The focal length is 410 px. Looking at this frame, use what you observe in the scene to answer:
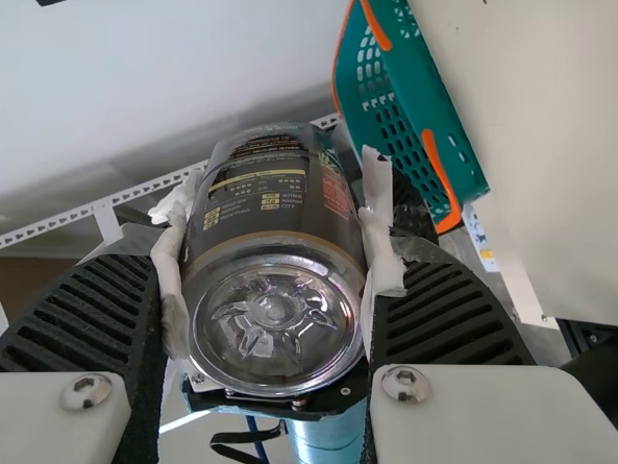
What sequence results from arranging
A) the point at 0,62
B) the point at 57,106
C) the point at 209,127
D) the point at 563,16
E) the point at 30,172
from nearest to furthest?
the point at 563,16, the point at 0,62, the point at 57,106, the point at 30,172, the point at 209,127

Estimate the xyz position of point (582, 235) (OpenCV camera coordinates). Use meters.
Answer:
(0.299, 0.003, 0.446)

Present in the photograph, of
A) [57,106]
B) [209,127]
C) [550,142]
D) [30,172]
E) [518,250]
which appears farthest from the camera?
[209,127]

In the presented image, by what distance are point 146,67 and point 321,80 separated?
1.598ft

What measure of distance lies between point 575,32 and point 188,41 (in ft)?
2.048

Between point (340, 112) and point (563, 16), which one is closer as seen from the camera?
point (563, 16)

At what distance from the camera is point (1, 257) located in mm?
1117

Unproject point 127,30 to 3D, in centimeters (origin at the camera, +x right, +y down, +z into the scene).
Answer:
(-29.5, -32.7, 66.0)

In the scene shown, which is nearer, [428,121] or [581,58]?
[581,58]

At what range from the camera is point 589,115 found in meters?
0.383

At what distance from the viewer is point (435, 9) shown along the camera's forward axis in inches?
20.89

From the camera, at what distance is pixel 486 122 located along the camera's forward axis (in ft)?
1.716

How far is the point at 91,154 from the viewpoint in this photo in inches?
40.58

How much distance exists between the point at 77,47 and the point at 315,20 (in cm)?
45.4

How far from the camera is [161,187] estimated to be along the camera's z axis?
3.541 feet

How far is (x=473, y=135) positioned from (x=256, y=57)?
0.538 meters

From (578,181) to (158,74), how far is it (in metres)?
0.742

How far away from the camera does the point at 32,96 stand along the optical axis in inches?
28.22

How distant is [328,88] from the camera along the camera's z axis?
1159mm

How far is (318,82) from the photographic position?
1109 millimetres

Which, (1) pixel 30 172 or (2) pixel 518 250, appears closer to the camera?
(2) pixel 518 250

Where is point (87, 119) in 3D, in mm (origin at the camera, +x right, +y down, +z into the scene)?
(-471, -238, 859)

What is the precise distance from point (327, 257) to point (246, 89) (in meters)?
0.987
